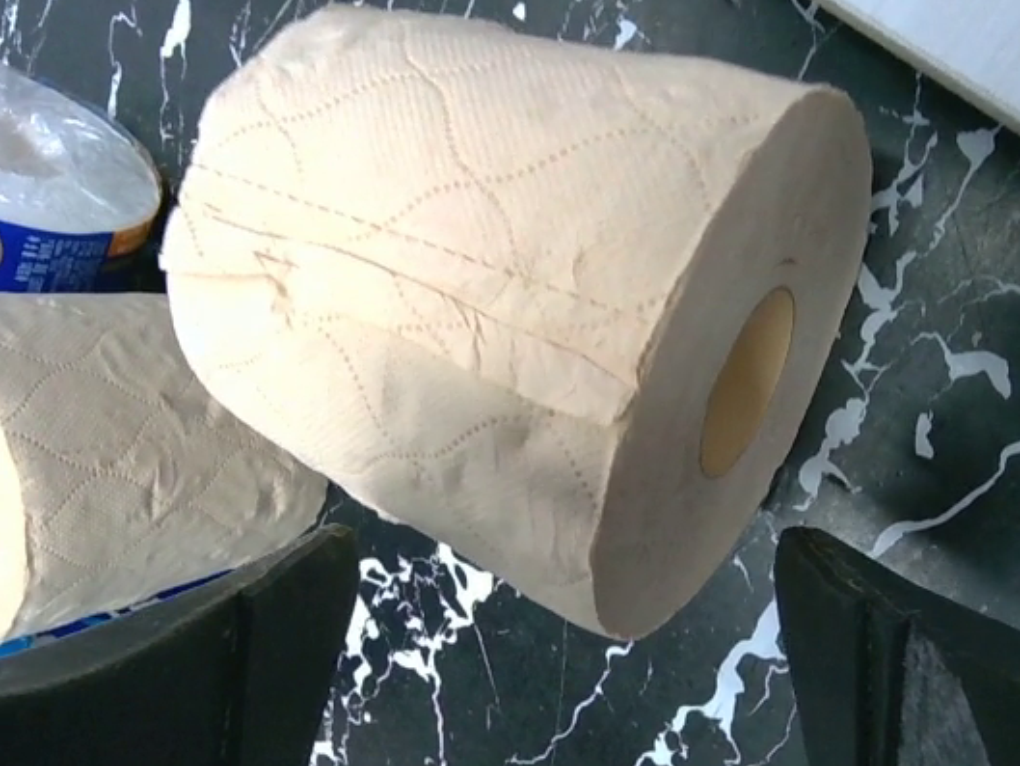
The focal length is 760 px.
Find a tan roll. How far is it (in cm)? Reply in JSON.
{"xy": [475, 255], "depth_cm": 11.3}
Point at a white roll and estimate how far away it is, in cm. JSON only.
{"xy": [132, 491], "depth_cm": 23.4}
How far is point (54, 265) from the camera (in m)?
0.28
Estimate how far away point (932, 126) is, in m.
0.17
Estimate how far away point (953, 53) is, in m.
0.11
